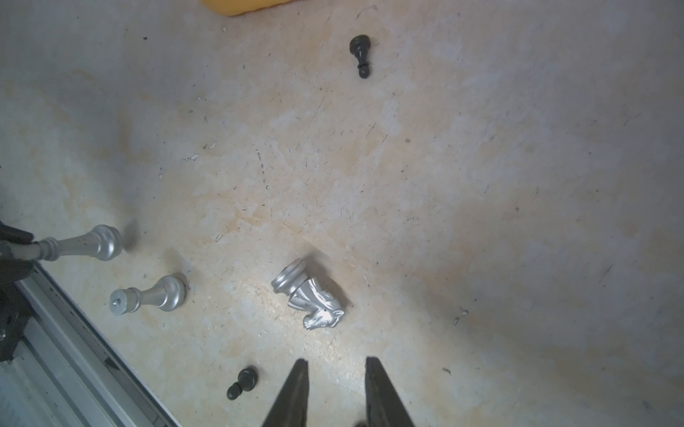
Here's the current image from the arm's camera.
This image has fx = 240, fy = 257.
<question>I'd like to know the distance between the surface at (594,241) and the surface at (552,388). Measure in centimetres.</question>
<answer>8.2</answer>
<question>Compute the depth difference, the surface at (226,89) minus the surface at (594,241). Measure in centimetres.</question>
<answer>7.9</answer>
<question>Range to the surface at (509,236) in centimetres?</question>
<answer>14.8</answer>
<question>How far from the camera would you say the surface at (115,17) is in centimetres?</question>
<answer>26.4</answer>
